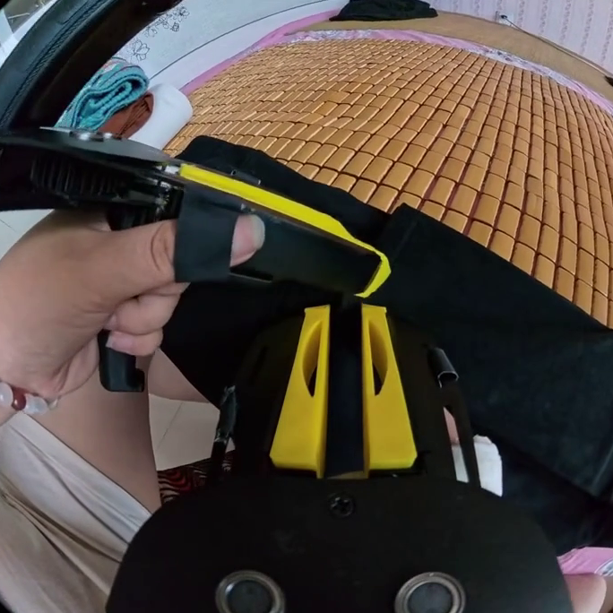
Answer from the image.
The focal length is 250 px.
What's the depth to the point at (518, 344)? (in cm)
13.9cm

What's the depth to the point at (432, 294)? (in cm)
17.0cm

What's the depth to the point at (436, 204)? (in cm)
22.2cm

What's the depth to the point at (509, 254)? (in cm)
18.4cm

What's the depth to the point at (358, 223)? (in cm)
21.0cm

What's the depth to the point at (551, 258)? (in cm)
16.9cm

